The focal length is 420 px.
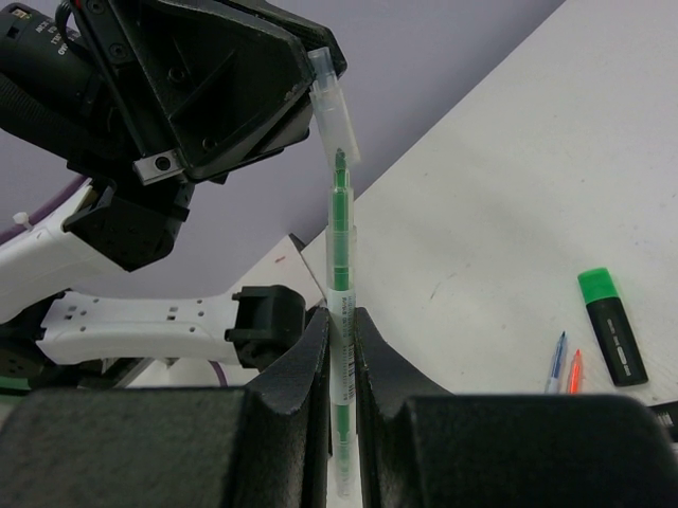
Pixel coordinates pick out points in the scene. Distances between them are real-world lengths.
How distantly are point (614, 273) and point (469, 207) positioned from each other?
7.61 inches

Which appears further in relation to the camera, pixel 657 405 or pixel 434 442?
pixel 657 405

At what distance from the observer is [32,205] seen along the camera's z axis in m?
0.56

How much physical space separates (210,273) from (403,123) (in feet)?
1.38

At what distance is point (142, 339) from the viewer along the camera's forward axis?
16.10 inches

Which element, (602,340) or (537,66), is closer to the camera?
(602,340)

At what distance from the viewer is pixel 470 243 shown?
49.8cm

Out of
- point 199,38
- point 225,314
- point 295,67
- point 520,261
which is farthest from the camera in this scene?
point 520,261

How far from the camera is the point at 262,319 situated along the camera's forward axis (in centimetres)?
41.5

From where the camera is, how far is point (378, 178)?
2.438ft

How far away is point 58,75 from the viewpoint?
0.21 m

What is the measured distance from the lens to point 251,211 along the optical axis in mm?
689

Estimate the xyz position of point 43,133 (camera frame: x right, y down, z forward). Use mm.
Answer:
(-162, -68, 220)

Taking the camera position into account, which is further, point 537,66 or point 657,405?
point 537,66

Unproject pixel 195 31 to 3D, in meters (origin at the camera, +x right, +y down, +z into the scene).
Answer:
(-0.052, -0.079, 0.142)

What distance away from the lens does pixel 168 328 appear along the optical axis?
40.7 centimetres

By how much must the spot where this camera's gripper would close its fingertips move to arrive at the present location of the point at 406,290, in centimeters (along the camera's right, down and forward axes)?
(7.5, 1.9, 37.0)

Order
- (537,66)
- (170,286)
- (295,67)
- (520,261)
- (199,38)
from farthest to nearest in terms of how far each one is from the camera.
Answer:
(170,286) > (537,66) > (520,261) > (199,38) > (295,67)

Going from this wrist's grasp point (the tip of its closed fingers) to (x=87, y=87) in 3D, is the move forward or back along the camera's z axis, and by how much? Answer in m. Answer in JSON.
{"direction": "forward", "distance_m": 0.062}

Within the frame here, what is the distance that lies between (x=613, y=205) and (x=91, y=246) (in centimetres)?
46.9

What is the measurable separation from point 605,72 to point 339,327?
569 millimetres

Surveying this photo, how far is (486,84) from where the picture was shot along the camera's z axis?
0.66 metres

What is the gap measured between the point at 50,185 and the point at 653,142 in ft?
2.40

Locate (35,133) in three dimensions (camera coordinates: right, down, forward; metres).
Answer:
(-0.166, -0.067, 0.219)

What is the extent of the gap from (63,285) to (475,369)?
1.233 feet

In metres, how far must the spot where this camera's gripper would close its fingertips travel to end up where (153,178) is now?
0.10

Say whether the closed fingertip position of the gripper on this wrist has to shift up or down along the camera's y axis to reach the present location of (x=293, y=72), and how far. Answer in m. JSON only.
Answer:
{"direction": "up", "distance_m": 0.069}
